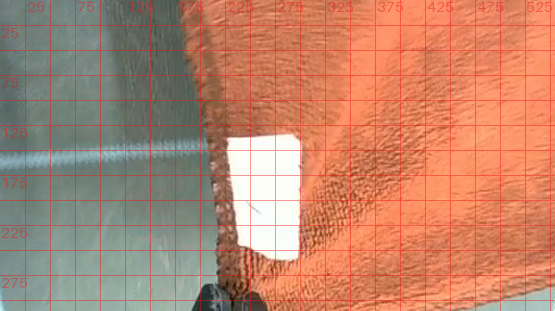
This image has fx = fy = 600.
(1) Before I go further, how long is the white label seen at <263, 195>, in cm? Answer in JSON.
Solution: {"result_cm": 3.2}
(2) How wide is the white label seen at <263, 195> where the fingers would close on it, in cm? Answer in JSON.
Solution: {"result_cm": 1.9}
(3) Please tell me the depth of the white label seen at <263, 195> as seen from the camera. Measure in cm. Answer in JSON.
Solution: {"result_cm": 16.1}
